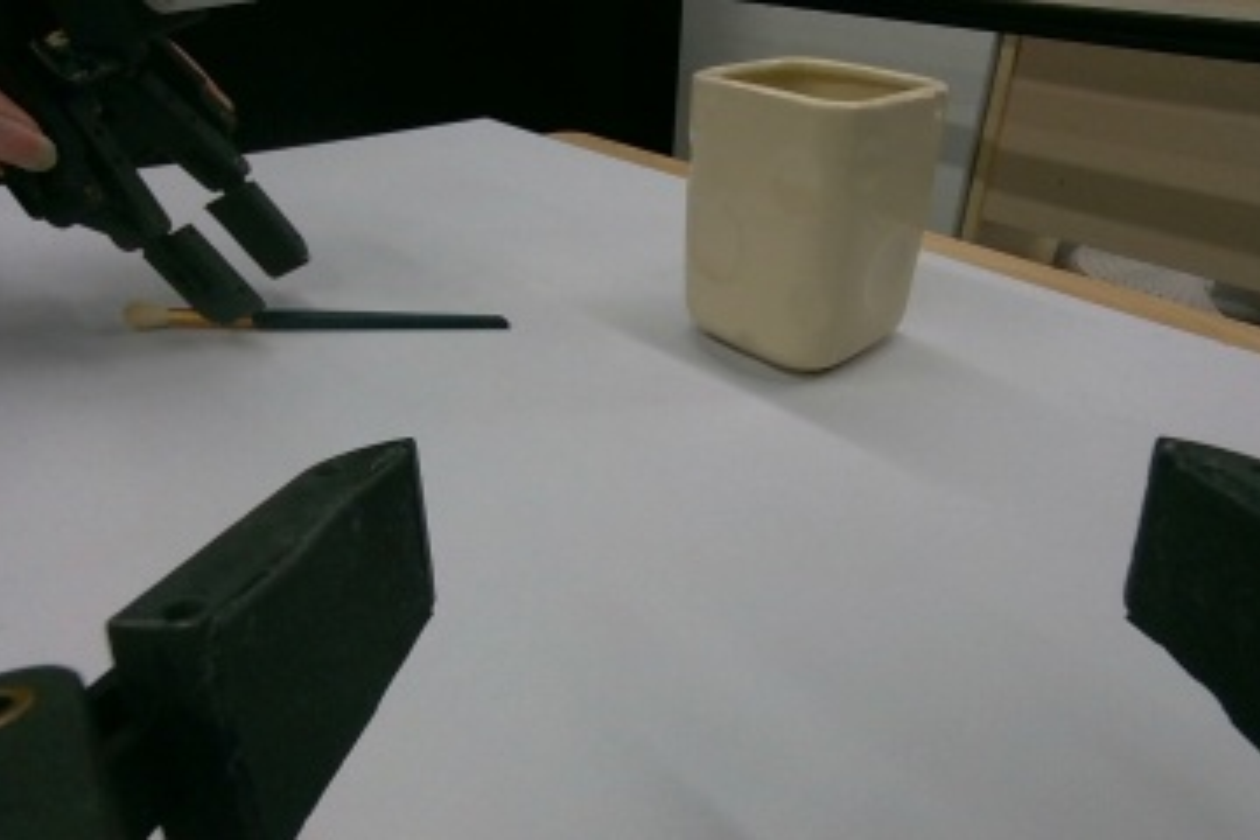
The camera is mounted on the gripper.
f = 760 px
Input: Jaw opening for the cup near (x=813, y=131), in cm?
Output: 9.6 centimeters.
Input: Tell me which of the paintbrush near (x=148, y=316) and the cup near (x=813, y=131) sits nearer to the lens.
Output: The cup.
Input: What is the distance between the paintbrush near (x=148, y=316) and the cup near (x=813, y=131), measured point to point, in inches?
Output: 11.3 inches.
